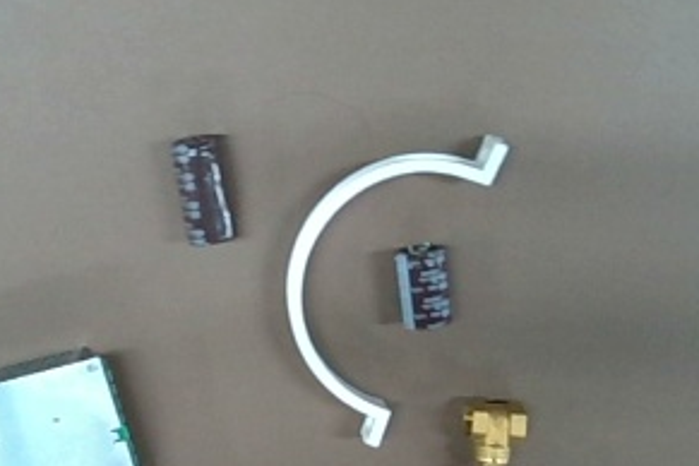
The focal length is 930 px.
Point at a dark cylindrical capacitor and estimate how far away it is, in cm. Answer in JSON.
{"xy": [202, 176], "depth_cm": 53.7}
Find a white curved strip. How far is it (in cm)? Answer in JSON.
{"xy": [481, 171], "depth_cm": 53.5}
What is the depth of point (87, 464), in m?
0.561
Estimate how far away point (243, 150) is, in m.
0.556
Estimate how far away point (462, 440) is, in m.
0.601
